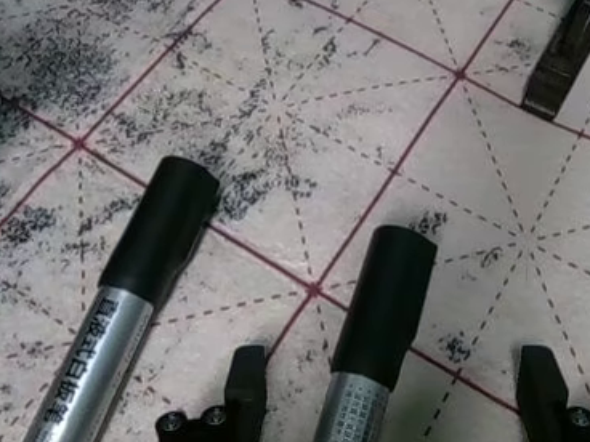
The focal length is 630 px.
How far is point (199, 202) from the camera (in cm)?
19.6
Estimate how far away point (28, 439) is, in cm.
15.8
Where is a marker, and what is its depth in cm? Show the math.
Position in the image: (154, 247)
Edges: (69, 350), (126, 378)
Apparent size = √((126 − 69)² + (378 − 350)²) = 64 px
True size ≈ 1.7 cm
Depth = focal length × true size ÷ apparent size = 630 × 1.7 ÷ 64 = 16.7 cm
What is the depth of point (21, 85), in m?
0.232
